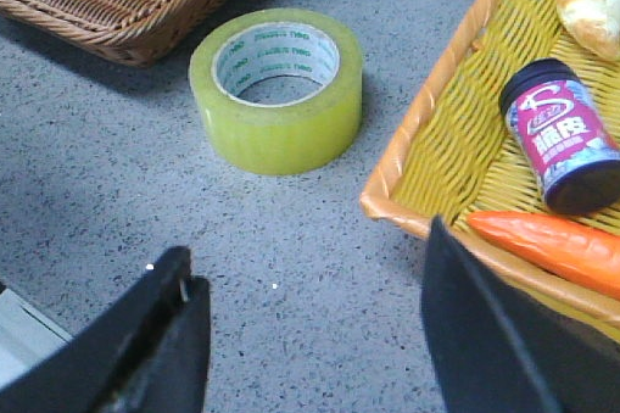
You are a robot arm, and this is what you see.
Input: If the tape near 296,135 and the small can near 584,171 are sorted by x with reverse=True, which ends up last, the tape near 296,135 or the small can near 584,171?
Output: the tape
Input: In the camera image, which side of the small can near 584,171, right or left, is the one nearer the gripper?
Output: left
Input: With the gripper at the image centre, which of its sides is more likely to bump the pink label near 559,123, left or right?
Output: right
